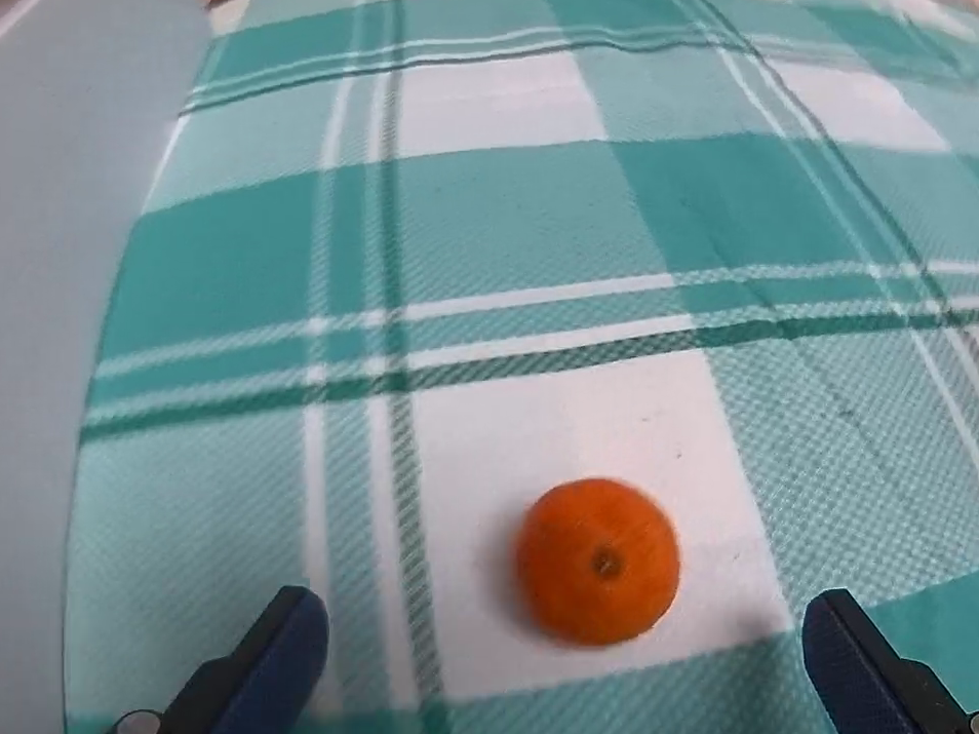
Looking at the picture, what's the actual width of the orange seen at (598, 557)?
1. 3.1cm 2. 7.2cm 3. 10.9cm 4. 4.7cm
1
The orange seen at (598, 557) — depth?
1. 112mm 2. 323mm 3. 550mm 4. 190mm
1
